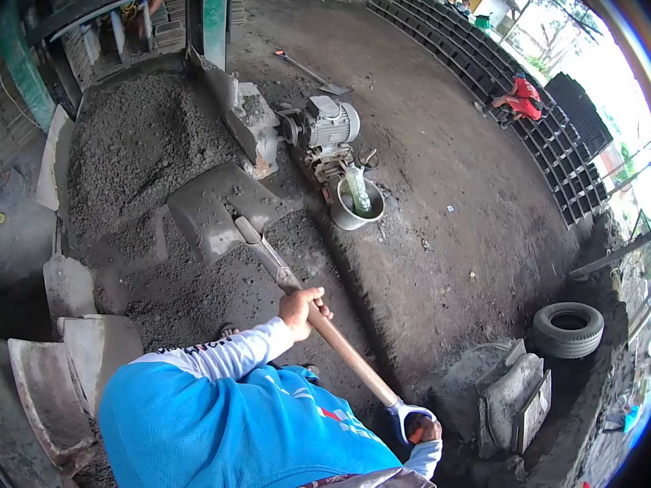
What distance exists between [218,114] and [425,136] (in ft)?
6.161

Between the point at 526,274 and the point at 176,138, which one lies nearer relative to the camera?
the point at 176,138

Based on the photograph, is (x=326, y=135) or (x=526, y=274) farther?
(x=526, y=274)

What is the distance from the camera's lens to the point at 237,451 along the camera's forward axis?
124mm

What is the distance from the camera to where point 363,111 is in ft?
6.364

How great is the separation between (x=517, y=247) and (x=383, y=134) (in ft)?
5.168

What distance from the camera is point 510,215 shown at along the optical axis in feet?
6.283

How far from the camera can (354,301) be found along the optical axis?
1.396 metres

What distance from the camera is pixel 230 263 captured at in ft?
4.492

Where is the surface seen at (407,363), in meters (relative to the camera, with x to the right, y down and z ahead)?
(0.449, 0.634, 1.184)

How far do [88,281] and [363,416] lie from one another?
172.4cm

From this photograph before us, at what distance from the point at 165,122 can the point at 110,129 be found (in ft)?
0.681

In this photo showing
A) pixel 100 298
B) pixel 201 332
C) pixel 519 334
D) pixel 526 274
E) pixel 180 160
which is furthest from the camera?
pixel 526 274

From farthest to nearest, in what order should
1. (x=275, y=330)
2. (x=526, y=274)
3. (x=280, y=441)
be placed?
1. (x=526, y=274)
2. (x=275, y=330)
3. (x=280, y=441)

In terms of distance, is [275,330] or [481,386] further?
[481,386]

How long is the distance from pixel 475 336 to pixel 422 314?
48.3 centimetres

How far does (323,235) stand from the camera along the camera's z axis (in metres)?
1.528

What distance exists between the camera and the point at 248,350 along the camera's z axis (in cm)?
39.7

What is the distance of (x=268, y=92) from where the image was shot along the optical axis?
5.687 ft

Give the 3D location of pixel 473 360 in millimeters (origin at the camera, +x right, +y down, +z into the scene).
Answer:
(896, 681, 1183)

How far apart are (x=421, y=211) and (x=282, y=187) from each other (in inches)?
37.47

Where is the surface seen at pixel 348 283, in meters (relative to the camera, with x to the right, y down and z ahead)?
(0.134, 0.222, 1.409)

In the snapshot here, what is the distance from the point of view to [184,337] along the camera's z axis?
3.756 ft
